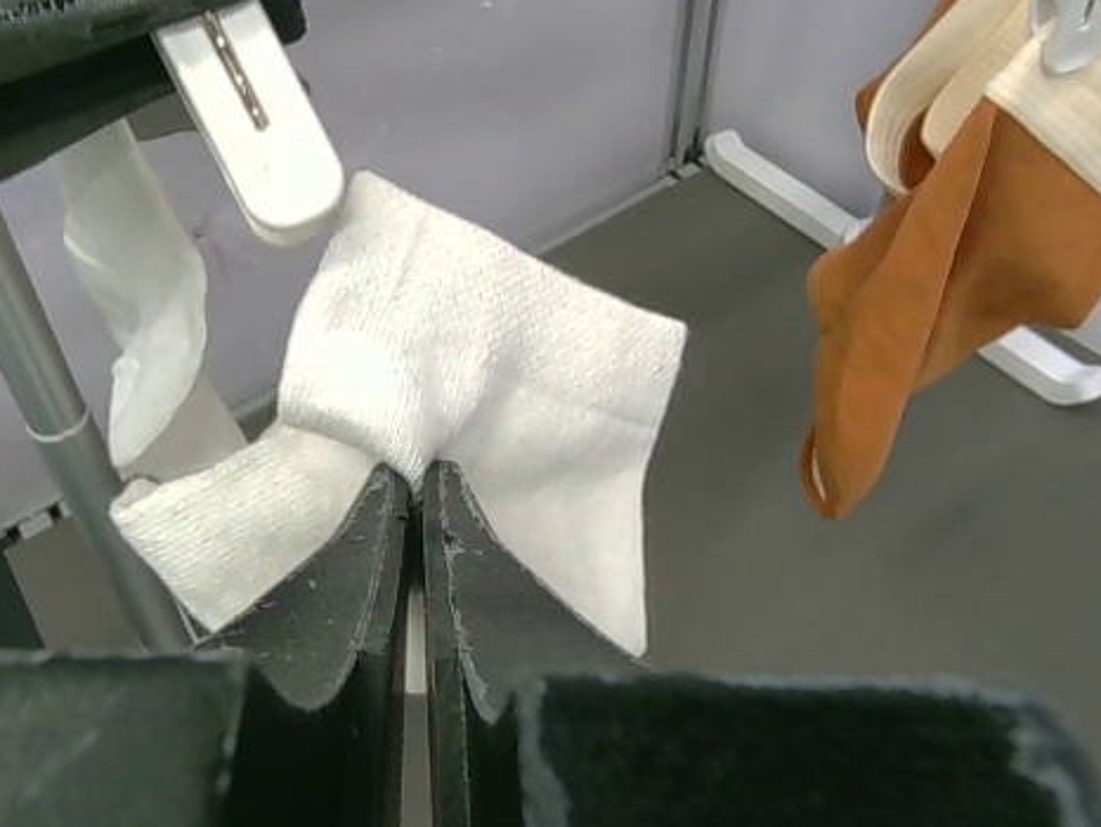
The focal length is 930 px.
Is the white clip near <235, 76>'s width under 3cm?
yep
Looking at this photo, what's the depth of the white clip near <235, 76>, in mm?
130mm
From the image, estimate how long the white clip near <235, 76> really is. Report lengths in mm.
34mm
